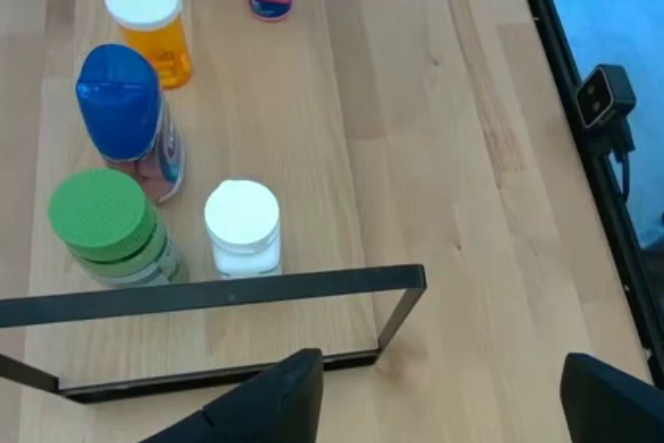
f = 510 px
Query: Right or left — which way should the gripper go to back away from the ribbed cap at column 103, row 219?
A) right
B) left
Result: A)
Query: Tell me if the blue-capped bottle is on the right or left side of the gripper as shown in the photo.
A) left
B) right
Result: A)
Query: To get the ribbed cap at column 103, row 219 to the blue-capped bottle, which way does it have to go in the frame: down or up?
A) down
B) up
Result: B)
